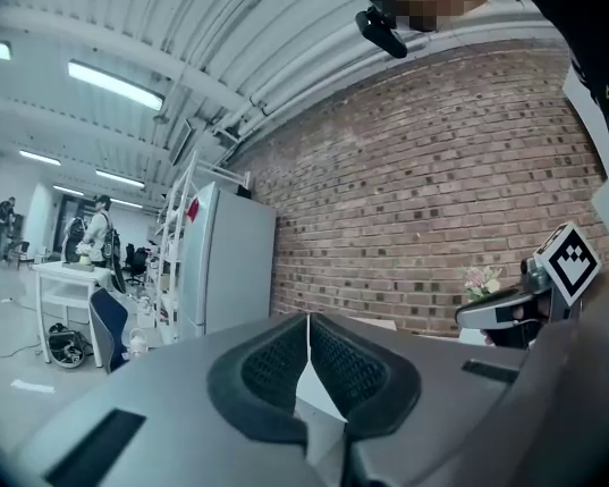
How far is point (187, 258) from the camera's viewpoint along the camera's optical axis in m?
1.093

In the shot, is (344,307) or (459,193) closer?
(459,193)

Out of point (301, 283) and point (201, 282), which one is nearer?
point (201, 282)

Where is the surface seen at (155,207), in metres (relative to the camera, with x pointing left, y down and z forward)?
(3.711, -0.836, 3.433)

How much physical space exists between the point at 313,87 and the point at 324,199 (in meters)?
1.036

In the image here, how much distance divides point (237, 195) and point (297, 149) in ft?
2.508

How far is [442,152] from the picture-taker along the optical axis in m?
0.699

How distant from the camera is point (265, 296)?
1.310 m

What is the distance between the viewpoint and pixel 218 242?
1.010 m

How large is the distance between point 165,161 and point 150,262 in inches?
82.88

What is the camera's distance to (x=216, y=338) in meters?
0.074

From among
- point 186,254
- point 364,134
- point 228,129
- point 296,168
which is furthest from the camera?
point 228,129

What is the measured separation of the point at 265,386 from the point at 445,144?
1.171 metres

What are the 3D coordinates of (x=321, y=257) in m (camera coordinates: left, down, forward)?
(-0.115, 0.093, 1.153)

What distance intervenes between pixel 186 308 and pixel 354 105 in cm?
199.1

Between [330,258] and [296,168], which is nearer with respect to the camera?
[330,258]

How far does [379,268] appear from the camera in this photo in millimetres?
894

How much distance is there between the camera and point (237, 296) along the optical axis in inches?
43.66

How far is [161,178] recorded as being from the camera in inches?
136.64

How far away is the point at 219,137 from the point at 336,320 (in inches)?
105.67

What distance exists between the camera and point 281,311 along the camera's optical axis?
4.369ft

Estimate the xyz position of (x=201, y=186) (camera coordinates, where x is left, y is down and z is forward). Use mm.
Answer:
(1162, -620, 1691)

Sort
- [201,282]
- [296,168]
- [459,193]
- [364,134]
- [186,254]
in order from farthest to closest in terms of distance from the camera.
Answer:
1. [296,168]
2. [186,254]
3. [364,134]
4. [201,282]
5. [459,193]
